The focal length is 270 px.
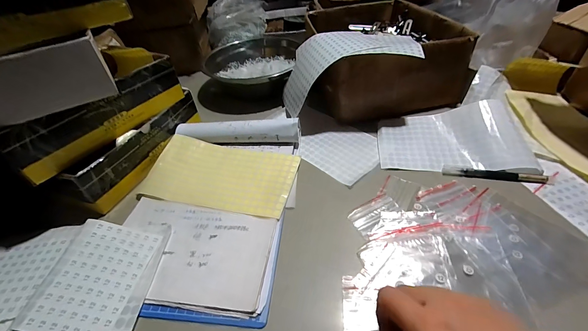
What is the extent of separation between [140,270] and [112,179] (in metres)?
0.152

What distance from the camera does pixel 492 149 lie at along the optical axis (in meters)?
0.397

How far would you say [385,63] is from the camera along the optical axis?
1.477 feet

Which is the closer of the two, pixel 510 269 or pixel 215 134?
pixel 510 269

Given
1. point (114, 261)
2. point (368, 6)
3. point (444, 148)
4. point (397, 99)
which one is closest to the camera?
point (114, 261)

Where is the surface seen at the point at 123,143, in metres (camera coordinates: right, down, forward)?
(-0.248, -0.032, 0.393)

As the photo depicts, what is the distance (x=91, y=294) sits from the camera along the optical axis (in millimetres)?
287

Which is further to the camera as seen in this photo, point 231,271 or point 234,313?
point 231,271

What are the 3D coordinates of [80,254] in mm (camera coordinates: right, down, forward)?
(-247, 103, 313)

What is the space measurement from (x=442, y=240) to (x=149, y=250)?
35.3cm

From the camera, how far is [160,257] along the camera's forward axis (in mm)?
328

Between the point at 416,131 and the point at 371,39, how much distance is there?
0.593ft

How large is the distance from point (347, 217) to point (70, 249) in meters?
0.337

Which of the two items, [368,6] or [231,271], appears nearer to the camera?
[231,271]

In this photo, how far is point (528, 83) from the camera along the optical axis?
499 mm

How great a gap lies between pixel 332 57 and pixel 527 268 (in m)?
0.373

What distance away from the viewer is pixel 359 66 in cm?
44.1

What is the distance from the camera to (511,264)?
0.959ft

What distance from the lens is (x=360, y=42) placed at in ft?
1.505

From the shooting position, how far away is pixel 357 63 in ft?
1.430

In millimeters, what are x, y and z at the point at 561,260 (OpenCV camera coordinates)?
(289, 102, 292)

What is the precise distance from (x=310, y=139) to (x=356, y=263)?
0.241 m

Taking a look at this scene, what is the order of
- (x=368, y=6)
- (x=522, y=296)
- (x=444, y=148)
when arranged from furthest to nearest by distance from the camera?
(x=368, y=6) → (x=444, y=148) → (x=522, y=296)
